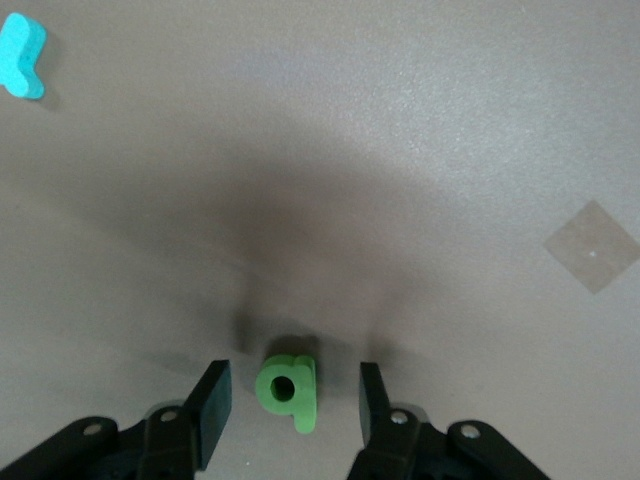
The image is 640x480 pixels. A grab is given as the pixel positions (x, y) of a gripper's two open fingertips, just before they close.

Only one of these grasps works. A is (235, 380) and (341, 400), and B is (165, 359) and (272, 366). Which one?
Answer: A

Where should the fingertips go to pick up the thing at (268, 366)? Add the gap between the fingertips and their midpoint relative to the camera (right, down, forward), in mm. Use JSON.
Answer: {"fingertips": [[234, 388], [342, 391]], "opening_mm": 47, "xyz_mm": [-15, 64, 165]}

